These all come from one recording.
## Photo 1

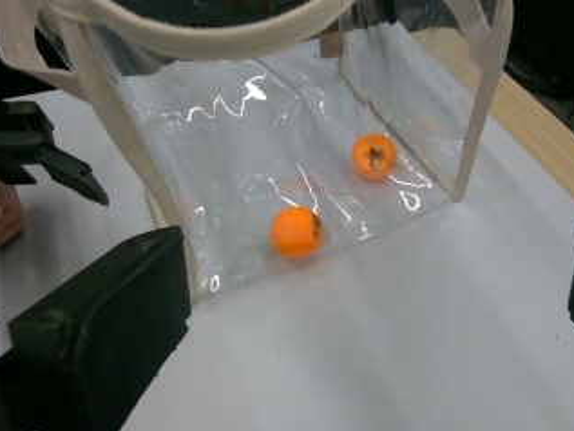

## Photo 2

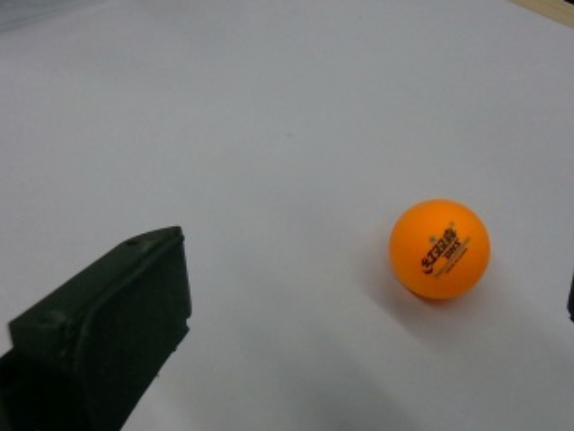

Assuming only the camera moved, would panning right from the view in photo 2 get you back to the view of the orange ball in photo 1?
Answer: yes
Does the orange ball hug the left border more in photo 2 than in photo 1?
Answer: no
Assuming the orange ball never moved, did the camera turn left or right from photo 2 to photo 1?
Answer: right
